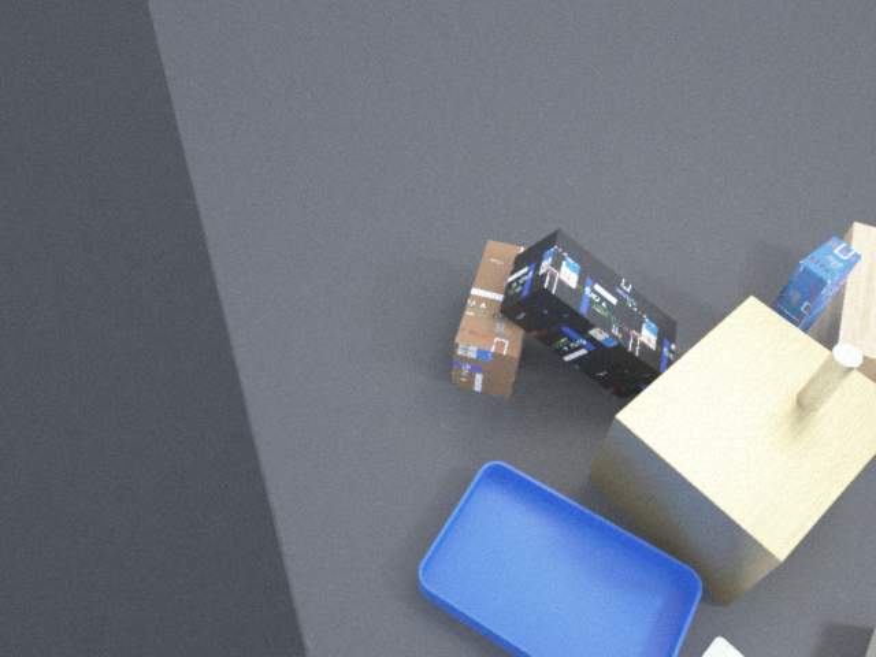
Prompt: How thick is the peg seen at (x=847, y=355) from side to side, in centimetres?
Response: around 1.4 cm

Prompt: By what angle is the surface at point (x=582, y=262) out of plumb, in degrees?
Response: around 55 deg

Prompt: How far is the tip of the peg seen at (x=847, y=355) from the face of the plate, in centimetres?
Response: around 4.5 cm

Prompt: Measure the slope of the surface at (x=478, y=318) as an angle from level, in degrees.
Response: around 0 deg

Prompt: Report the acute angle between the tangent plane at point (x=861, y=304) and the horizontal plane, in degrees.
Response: around 0 deg

